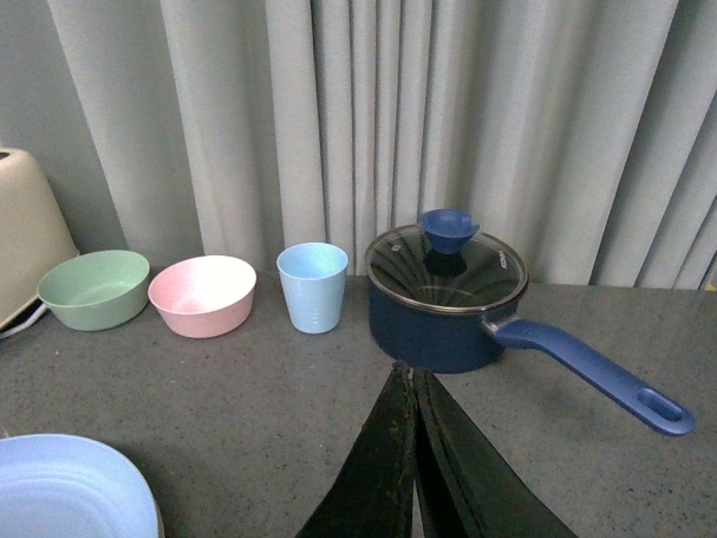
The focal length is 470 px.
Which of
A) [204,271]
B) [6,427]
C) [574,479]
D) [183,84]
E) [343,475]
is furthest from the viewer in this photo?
[204,271]

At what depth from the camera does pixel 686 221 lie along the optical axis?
0.569m

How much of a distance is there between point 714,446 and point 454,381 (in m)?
0.232

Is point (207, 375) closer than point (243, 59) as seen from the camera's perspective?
Yes

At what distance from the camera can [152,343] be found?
0.520 meters

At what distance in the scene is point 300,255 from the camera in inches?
22.20

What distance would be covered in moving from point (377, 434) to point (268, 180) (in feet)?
1.825

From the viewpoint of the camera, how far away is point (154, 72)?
0.543m

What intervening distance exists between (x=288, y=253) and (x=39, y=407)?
0.288m

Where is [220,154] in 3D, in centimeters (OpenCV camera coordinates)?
(-16.2, -13.5, 55.4)

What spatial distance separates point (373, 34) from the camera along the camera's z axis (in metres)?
0.475

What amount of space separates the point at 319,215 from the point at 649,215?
404 mm

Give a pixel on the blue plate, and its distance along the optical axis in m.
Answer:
[53, 497], 0.343 m

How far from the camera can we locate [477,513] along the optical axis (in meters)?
0.060

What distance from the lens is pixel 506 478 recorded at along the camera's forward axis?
0.222 ft

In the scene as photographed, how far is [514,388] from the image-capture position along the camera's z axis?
466mm

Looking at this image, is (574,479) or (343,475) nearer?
(343,475)

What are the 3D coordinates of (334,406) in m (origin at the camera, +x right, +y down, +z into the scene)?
(-0.022, 0.130, 0.442)
